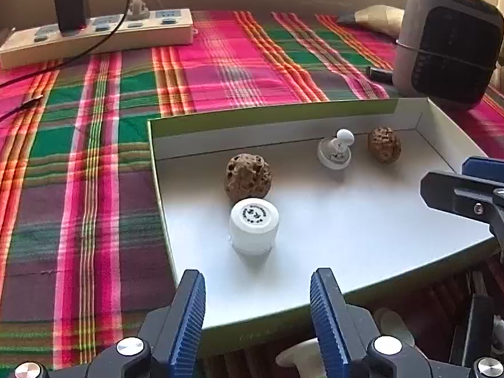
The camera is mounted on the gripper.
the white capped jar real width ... 1 inch
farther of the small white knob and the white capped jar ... The small white knob
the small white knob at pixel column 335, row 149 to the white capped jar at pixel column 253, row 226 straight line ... 4 inches
